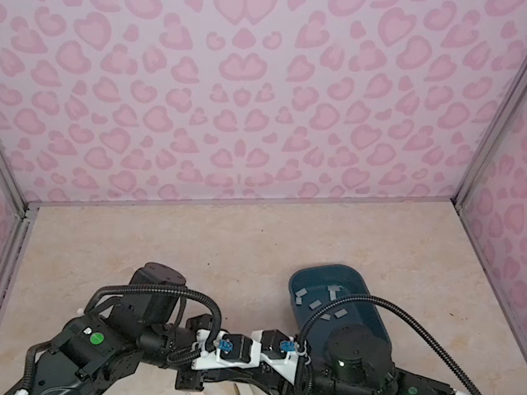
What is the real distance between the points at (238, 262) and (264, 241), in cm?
9.4
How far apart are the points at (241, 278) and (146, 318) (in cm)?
54.0
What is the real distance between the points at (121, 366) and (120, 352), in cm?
1.9
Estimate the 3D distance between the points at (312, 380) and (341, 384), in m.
0.039
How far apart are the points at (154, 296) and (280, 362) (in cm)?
18.7
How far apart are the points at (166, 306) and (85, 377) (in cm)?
12.9
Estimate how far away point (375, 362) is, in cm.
54.1
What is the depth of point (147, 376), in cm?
92.9
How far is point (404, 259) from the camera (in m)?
1.113
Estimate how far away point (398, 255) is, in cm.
112.5
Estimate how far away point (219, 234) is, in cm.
116.9
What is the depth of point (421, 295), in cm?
104.7
